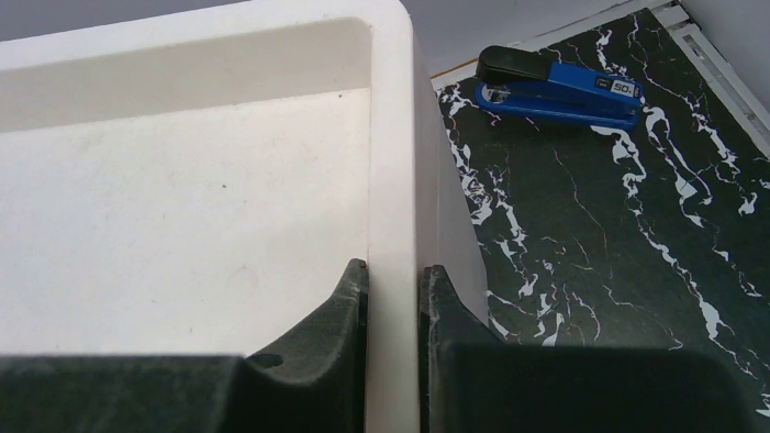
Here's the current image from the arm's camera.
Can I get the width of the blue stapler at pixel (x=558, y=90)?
5.0cm
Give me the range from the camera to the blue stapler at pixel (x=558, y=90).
43.1cm
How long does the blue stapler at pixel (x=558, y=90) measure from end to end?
14.7cm
